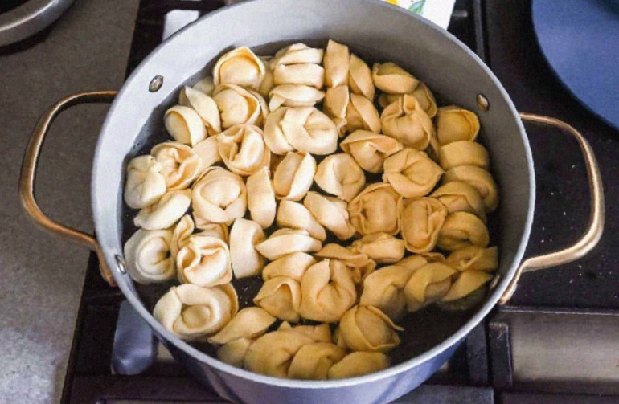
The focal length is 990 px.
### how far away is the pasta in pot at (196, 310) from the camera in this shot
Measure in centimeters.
51.7 cm.

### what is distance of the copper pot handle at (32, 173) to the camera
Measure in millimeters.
480 mm.

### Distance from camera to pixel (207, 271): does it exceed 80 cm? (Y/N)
N.

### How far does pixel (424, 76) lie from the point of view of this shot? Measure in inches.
22.9 in.

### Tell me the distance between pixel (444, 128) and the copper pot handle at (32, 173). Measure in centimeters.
23.1 cm.

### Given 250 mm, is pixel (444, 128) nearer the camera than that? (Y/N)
N.

